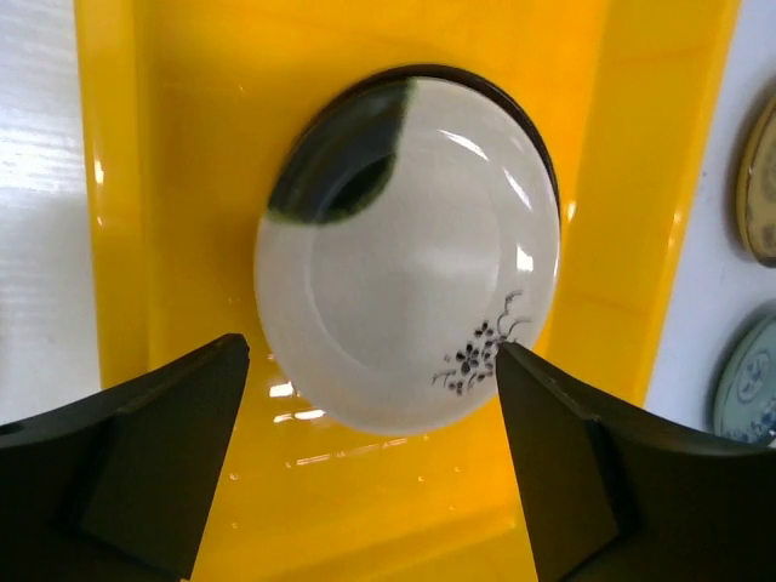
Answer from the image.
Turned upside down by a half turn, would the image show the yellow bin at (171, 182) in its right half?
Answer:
yes
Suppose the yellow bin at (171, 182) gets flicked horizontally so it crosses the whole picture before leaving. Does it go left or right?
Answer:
right
